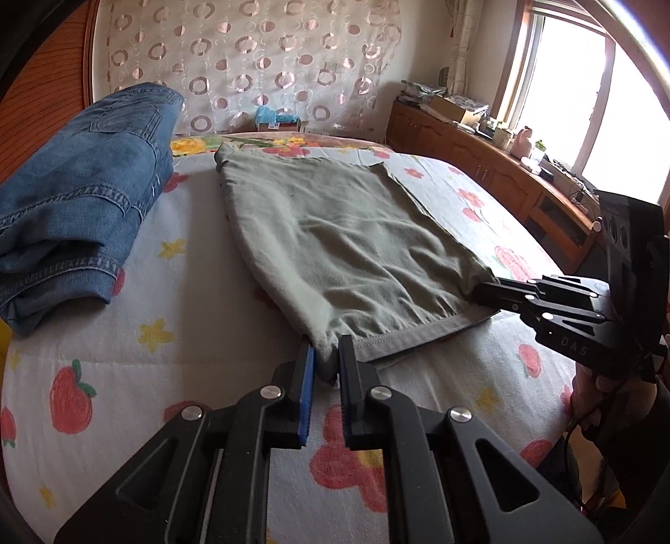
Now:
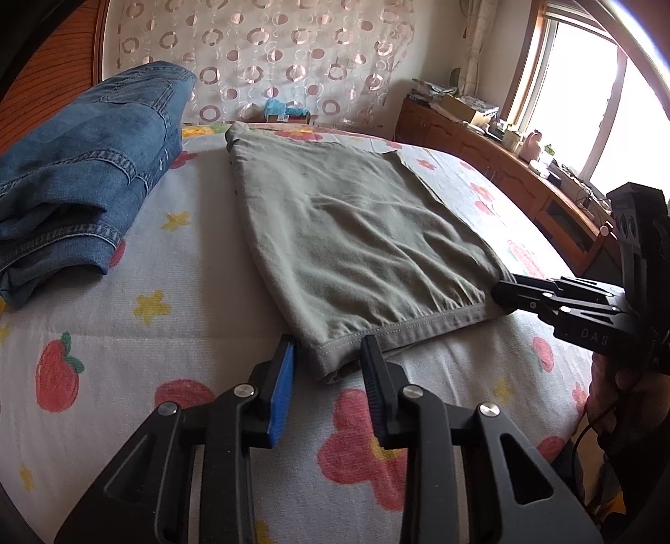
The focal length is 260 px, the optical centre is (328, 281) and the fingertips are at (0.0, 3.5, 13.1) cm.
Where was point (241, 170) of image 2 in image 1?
[231, 194]
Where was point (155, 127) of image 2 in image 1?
[144, 157]
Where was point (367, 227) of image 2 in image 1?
[352, 248]
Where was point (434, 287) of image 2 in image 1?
[418, 303]
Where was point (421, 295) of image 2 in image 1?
[404, 311]
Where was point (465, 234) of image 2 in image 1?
[450, 246]
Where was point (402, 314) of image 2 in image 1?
[386, 326]
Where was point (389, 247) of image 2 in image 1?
[374, 268]
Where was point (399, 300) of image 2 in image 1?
[384, 314]
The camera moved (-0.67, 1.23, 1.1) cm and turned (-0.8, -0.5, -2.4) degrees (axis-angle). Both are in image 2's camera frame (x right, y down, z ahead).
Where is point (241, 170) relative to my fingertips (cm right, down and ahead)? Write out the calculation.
Same point in image 1: (231, 194)
Lens distortion: too large to triangulate
Depth ≈ 20.4 cm
Right of the camera ≈ -7.6 cm
Down from the camera ≈ -9.7 cm
From the fingertips = (right, down, depth) - fingertips = (-7.6, -9.7, 20.4) - (0.0, 3.5, 13.1) = (-7.6, -13.2, 7.3) cm
Is that point where the fingertips would close? no
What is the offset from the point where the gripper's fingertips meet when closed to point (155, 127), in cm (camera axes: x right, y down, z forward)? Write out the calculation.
Same point in image 1: (144, 157)
Lens distortion: too large to triangulate
Depth ≈ 14.2 cm
Right of the camera ≈ -13.6 cm
Down from the camera ≈ -12.1 cm
From the fingertips = (right, down, depth) - fingertips = (-13.6, -12.1, 14.2) - (0.0, 3.5, 13.1) = (-13.6, -15.6, 1.1) cm
Is that point where the fingertips would close? no
